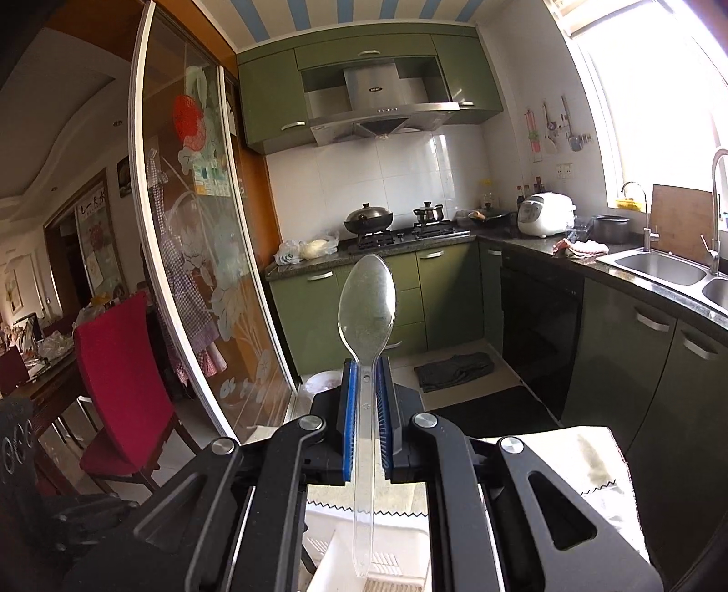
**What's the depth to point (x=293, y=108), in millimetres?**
Roughly 1430 millimetres from the viewpoint.

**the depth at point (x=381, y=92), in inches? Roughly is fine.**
Approximately 58 inches.

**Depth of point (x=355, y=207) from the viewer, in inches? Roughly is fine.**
Maybe 79 inches.

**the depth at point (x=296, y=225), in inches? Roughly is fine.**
Looks like 80 inches.

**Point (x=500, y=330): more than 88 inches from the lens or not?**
no

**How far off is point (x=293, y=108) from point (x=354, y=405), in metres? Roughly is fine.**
I'd say 1.88 metres.

